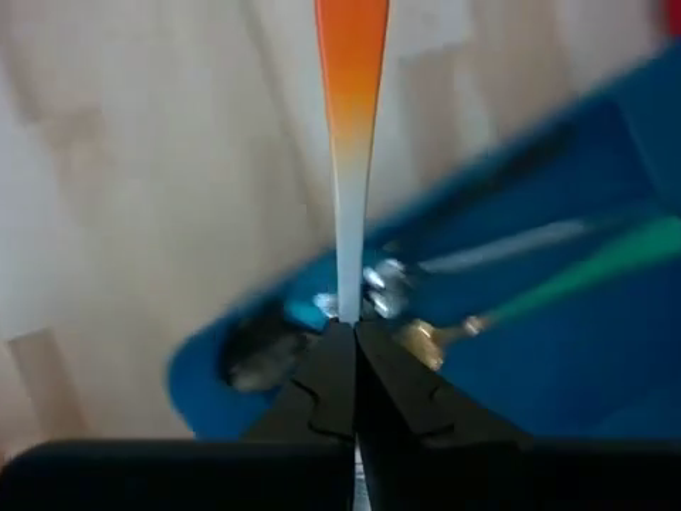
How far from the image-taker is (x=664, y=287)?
0.836 ft

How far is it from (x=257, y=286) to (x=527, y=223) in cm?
14.0

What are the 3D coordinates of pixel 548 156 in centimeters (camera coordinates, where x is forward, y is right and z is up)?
(23.6, 10.3, 4.9)

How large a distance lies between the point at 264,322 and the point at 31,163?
0.134 metres

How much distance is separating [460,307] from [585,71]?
133mm

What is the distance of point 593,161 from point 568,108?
30 mm

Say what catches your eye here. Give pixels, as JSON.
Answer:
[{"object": "thin utensil", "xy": [348, 169]}]

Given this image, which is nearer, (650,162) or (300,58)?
(300,58)

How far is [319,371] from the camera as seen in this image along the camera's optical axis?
0.256 feet

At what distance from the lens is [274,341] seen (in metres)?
0.202

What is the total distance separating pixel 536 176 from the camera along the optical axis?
0.237m

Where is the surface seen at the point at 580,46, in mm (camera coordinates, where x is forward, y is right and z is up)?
(235, 119, 104)

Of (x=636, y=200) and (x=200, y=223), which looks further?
(x=636, y=200)

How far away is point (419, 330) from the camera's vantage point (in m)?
0.231

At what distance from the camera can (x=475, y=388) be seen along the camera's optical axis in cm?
24.8

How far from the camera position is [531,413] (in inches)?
10.03

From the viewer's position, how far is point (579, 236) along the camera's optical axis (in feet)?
0.801
